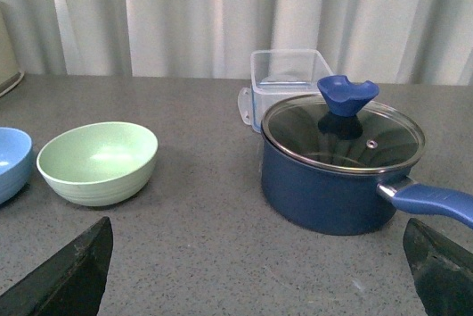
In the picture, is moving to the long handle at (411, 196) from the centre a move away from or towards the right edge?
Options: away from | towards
towards
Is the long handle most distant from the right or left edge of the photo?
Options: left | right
left
